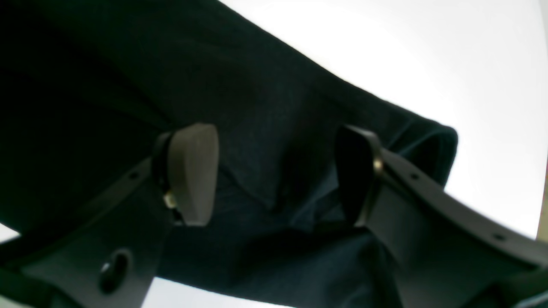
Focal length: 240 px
Camera distance of the point at column 243, row 151? Tell me briefly. 148 mm from the camera.
For this image, determine the depth of the point at column 403, row 36. Answer in a sentence. It's roughly 197 mm from the lens.
What is the distance between the camera and the point at column 480, row 235? Answer in a sentence. The depth is 53 mm.
